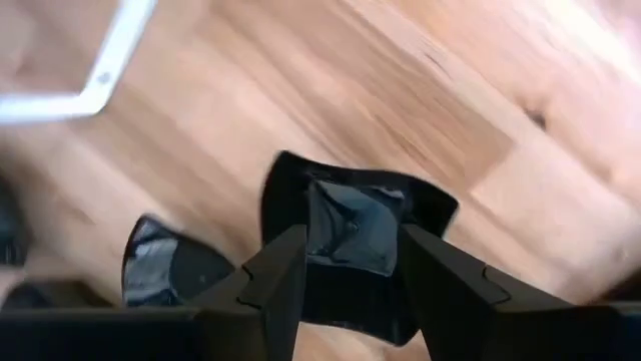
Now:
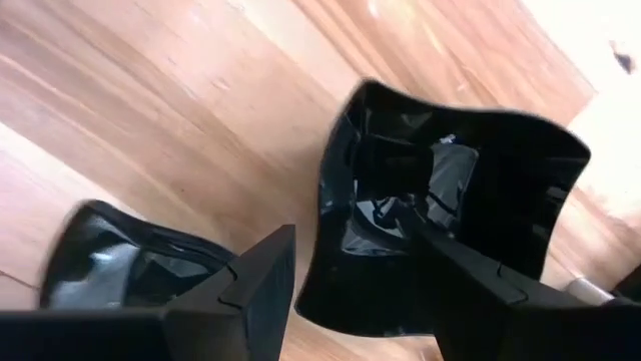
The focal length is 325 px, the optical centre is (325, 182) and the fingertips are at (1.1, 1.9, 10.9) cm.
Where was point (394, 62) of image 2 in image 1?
[334, 125]
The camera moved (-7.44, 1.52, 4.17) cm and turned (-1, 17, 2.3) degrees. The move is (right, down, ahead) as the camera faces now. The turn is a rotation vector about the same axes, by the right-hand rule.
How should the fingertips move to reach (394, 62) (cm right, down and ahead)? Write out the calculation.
In image 1: (334, 125)
Lens distortion: small
Corrected for the turn = (334, 125) rotated by (1, -17, -2.3) degrees = (233, 118)
Parallax in x = 233 - 394 = -161 px
Pixels from centre = 233 - 325 = -92 px
Depth = (focal length × move right - pixels from centre × move ahead) / parallax = (325 × (-7.44) - (-92) × 4.17) / (-161) = (-2418 - (-383.64)) / (-161) = -2034.36 / (-161) = 12.6 cm
Right of the camera = (x - centre x) × depth / focal length = (394 - 325) × 12.6 / 325 = 2.7 cm
Down from the camera = (y - centre y) × depth / focal length = (62 - 182) × 12.6 / 325 = -4.7 cm
From the fingertips = (right, down, depth) - fingertips = (2.7, -4.7, 12.6) - (1.1, 1.9, 10.9) = (1.6, -6.6, 1.7) cm
Would the fingertips close on that exact spot? no
